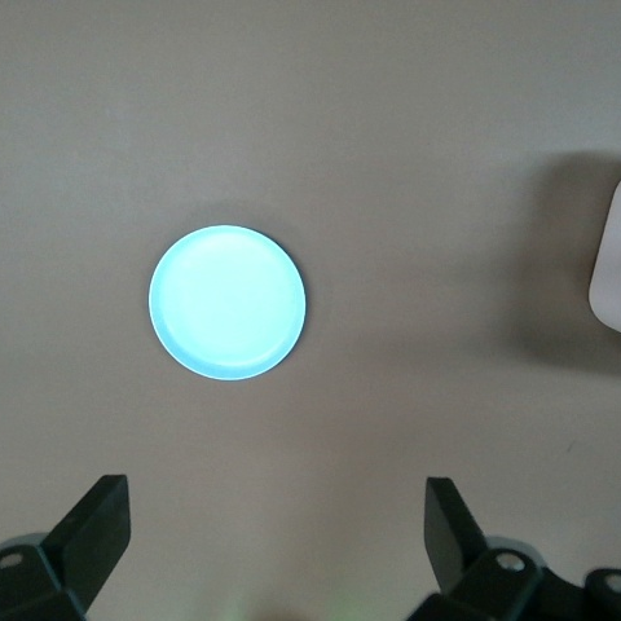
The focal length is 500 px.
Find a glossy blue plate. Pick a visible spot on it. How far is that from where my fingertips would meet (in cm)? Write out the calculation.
Where the fingertips would meet: at (276, 505), depth ~ 16.4 cm
Glossy blue plate: at (228, 302), depth ~ 60.9 cm
Ahead = object depth - fingertip depth = 60.9 - 16.4 = 44.5 cm
Right of the fingertips ~ -8.6 cm
Down from the fingertips ~ -7.9 cm
Straight-line distance = sqrt(ahead**2 + right**2 + down**2) = sqrt(44.5**2 + (-8.6)**2 + (-7.9)**2) = 46.0 cm
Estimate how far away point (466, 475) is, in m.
0.652
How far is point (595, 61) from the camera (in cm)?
55.0
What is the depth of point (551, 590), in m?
0.101
